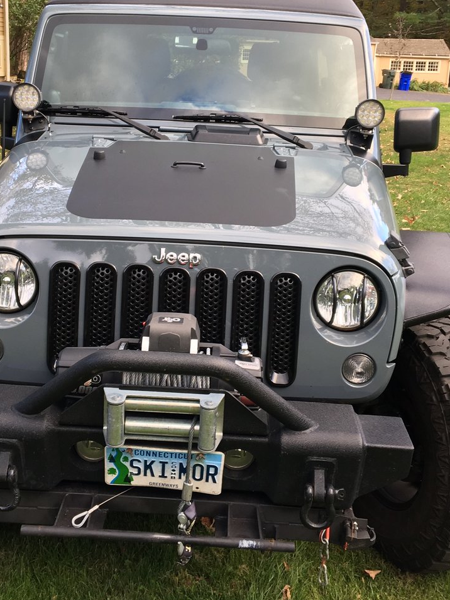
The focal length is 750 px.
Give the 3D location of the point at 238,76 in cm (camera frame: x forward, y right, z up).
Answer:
(368, 7, 111)

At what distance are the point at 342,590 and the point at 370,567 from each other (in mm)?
201

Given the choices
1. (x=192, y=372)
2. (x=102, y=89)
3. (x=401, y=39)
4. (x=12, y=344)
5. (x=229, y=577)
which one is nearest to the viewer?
(x=192, y=372)

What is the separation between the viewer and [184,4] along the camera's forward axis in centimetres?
379

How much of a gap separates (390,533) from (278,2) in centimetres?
264

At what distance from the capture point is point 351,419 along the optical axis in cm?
237

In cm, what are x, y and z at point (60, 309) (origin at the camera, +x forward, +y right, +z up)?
(249, -55, -3)

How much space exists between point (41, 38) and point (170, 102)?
786 millimetres

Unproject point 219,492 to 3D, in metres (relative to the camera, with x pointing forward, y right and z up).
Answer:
(2.37, -0.02, -0.59)

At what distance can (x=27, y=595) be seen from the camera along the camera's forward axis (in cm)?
279

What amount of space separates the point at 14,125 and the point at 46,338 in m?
1.85

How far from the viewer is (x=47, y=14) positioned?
377 centimetres

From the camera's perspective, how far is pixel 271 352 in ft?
8.30

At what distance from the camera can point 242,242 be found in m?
2.45

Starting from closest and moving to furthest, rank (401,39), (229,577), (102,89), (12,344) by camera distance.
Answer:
(12,344)
(229,577)
(102,89)
(401,39)

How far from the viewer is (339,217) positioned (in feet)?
8.73

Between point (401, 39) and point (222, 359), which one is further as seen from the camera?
point (401, 39)

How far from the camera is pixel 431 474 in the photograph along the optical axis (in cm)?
284

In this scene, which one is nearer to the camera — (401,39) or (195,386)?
(195,386)

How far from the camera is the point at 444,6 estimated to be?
53.2 meters

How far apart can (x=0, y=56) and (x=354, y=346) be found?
63.4 feet

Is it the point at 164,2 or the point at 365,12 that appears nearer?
the point at 164,2

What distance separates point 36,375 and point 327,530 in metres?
1.08
